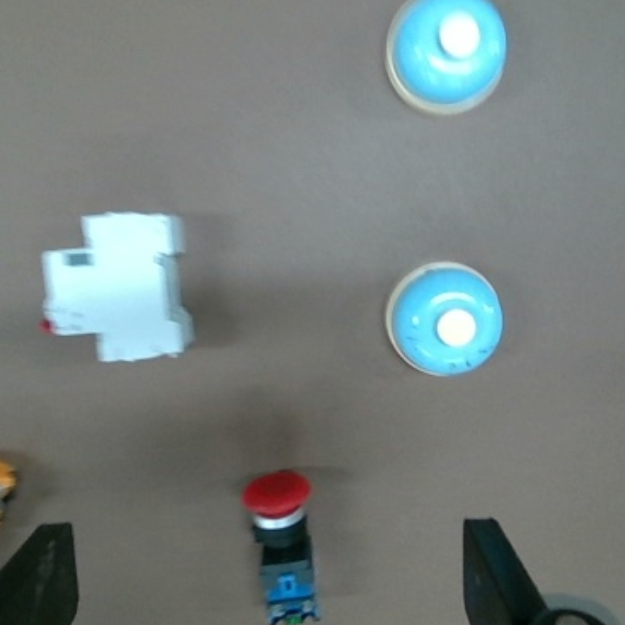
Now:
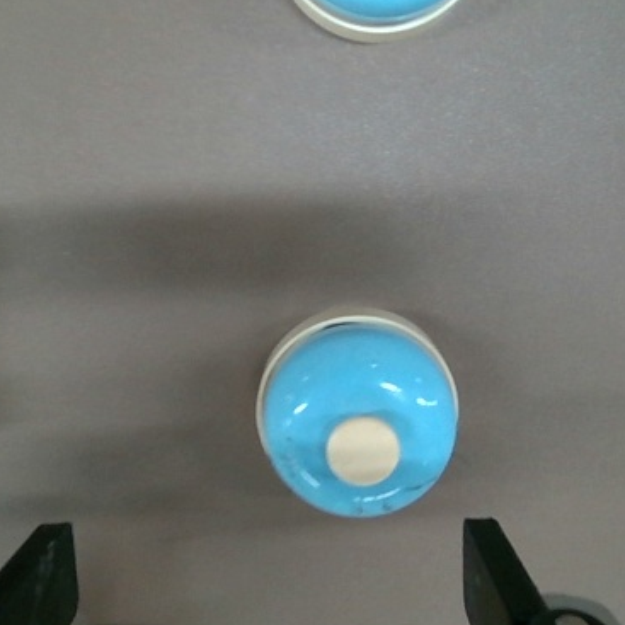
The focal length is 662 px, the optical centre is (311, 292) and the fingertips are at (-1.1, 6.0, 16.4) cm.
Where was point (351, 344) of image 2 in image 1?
[442, 276]
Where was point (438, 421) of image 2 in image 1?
[494, 316]
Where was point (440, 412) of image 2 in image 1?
[494, 310]
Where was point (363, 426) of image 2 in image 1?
[455, 315]
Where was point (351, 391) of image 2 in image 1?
[447, 299]
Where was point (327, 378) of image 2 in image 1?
[432, 293]
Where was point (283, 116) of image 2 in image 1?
[394, 156]
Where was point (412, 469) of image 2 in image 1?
[483, 337]
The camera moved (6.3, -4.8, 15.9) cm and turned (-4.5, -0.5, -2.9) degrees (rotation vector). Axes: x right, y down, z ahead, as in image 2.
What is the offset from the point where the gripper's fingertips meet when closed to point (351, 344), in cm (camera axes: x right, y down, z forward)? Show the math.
In image 1: (442, 276)
Lens distortion: small
With the camera's turn undone = (442, 276) rotated by (4.5, 0.5, 2.9) degrees = (451, 231)
Parallax in y = 231 - 344 = -113 px
Pixels from centre = 231 - 292 = -61 px
Depth = (focal length × move down - pixels from centre × move ahead) / parallax = (662 × (-4.8) - (-61) × 15.9) / (-113) = (-3177.6 - (-969.9)) / (-113) = -2207.7 / (-113) = 19.5 cm
Right of the camera = (x - centre x) × depth / focal length = (351 - 311) × 19.5 / 662 = 1.2 cm
Down from the camera = (y - centre y) × depth / focal length = (344 - 292) × 19.5 / 662 = 1.5 cm
Offset = (right, down, depth) - fingertips = (1.2, 1.5, 19.5) - (-1.1, 6.0, 16.4) = (2.3, -4.5, 3.1) cm
If I closed now, would that point be between the fingertips? no
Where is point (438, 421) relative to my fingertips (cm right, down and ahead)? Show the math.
In image 1: (494, 316)
Lens distortion: small
With the camera's turn undone = (494, 316) rotated by (4.5, 0.5, 2.9) degrees = (500, 273)
Parallax in y = 273 - 421 = -148 px
Pixels from centre = 273 - 292 = -19 px
Depth = (focal length × move down - pixels from centre × move ahead) / parallax = (662 × (-4.8) - (-19) × 15.9) / (-148) = (-3177.6 - (-302.1)) / (-148) = -2875.5 / (-148) = 19.4 cm
Right of the camera = (x - centre x) × depth / focal length = (438 - 311) × 19.4 / 662 = 3.7 cm
Down from the camera = (y - centre y) × depth / focal length = (421 - 292) × 19.4 / 662 = 3.8 cm
Offset = (right, down, depth) - fingertips = (3.7, 3.8, 19.4) - (-1.1, 6.0, 16.4) = (4.8, -2.2, 3.0) cm
If I closed now, would that point be between the fingertips? no
